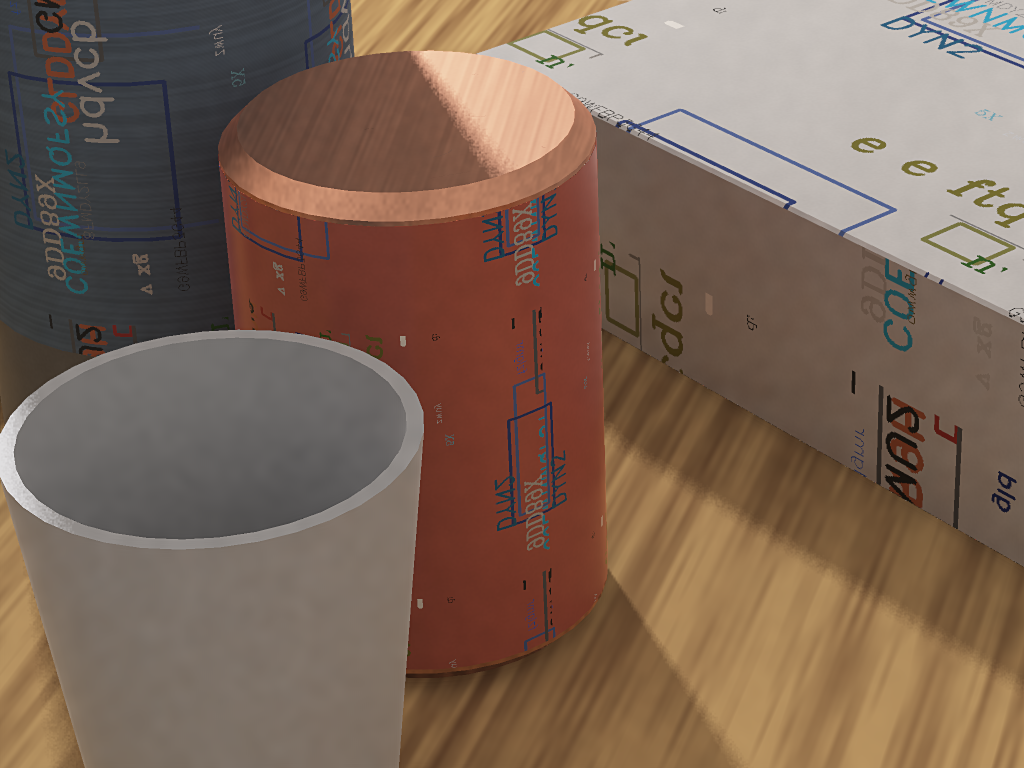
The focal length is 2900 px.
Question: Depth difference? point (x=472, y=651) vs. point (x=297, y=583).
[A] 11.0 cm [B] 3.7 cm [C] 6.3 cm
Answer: A

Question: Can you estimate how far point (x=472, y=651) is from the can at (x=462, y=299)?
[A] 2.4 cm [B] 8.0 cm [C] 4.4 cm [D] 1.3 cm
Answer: B

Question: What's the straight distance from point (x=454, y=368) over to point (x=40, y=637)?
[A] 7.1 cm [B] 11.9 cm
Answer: B

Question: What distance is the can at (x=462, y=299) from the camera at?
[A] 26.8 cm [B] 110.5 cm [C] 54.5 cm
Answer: C

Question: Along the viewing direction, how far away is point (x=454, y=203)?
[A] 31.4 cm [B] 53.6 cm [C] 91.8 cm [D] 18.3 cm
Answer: B

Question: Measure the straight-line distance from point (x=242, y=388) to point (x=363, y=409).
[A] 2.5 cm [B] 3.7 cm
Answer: A

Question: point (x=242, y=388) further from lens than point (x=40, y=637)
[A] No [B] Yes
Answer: A

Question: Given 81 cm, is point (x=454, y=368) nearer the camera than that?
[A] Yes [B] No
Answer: A

